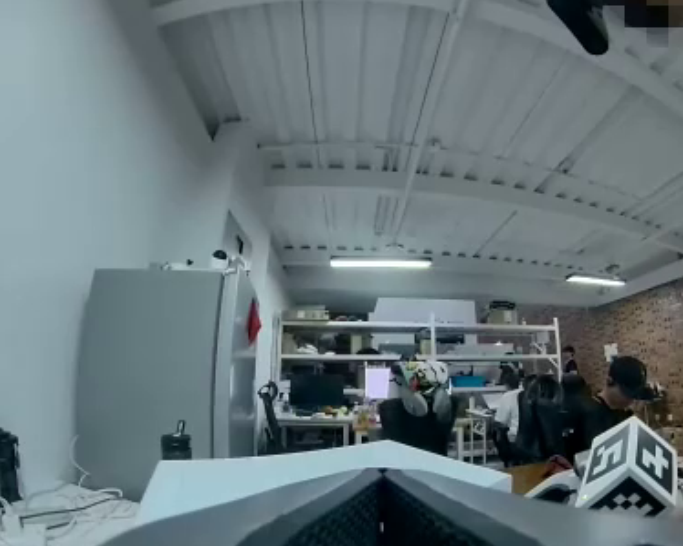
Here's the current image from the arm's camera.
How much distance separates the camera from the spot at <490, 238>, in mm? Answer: ~3305 mm.
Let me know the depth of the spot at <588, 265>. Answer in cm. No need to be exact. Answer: ~345 cm.
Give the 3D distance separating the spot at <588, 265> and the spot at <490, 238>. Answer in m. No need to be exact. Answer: ~2.01 m.
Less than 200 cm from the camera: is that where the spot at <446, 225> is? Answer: No.
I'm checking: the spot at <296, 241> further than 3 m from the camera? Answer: Yes.
